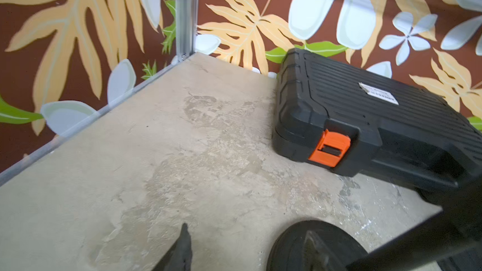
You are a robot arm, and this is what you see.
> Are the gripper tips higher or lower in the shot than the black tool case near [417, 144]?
lower
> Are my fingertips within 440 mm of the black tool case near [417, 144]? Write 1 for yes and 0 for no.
1
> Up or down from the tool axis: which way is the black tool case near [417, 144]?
down
